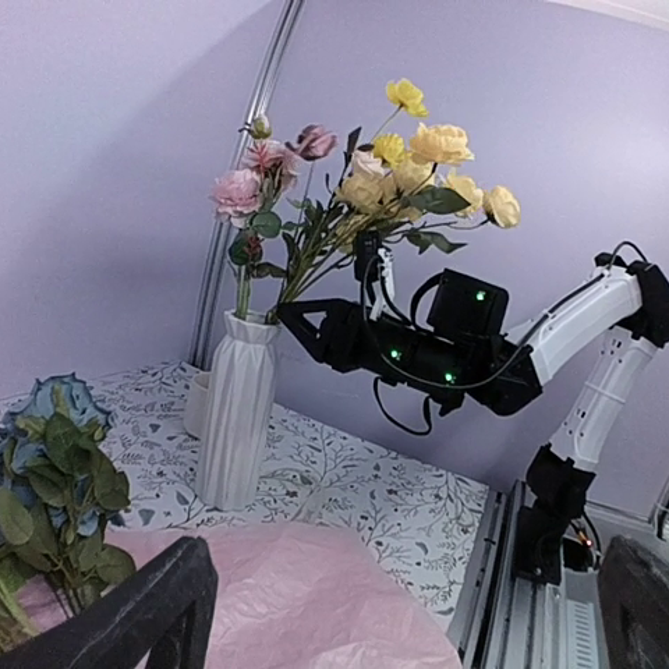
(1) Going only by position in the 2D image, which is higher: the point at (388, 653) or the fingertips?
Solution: the fingertips
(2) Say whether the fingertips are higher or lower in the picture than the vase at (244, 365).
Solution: lower
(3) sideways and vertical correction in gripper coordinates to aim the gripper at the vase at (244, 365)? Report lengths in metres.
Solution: 0.178 left, 0.164 down
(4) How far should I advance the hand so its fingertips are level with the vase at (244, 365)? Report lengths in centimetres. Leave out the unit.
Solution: 37.0
